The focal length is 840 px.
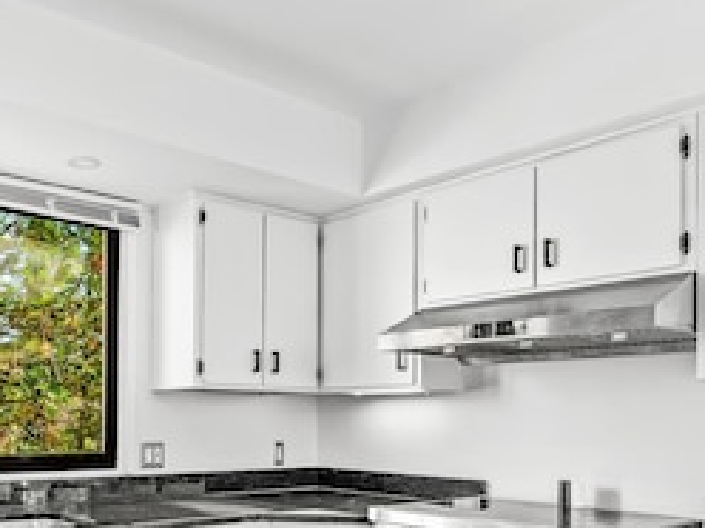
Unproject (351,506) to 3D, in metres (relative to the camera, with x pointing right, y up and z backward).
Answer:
(-0.01, -1.00, -3.39)

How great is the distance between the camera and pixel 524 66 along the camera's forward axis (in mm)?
3303

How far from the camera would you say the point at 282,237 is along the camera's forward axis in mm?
3834

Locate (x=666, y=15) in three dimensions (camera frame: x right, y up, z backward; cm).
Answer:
(91, 72, -295)

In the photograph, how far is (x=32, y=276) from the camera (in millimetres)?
3318

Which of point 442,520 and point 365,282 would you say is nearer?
point 442,520

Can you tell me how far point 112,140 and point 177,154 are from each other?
0.91 ft

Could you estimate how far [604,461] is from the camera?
3.27 meters

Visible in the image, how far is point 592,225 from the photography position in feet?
10.2

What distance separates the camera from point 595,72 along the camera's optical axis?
10.1 feet

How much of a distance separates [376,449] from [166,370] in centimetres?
110

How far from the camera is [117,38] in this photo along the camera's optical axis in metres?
2.83

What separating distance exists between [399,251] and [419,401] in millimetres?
695

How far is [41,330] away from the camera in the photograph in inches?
130

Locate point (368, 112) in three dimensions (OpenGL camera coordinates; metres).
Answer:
(0.03, 0.61, -3.72)

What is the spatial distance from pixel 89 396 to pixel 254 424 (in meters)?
0.86

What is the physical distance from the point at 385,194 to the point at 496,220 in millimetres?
552

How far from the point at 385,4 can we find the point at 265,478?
218 cm

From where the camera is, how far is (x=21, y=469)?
3102 millimetres
